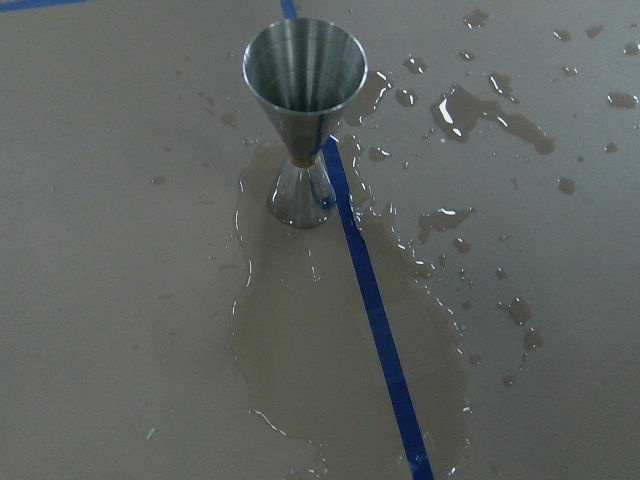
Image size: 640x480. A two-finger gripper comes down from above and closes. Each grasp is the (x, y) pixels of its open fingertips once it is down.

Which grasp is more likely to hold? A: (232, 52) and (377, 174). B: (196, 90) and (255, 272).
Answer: A

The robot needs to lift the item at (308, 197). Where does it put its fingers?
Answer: [[224, 106], [384, 112]]

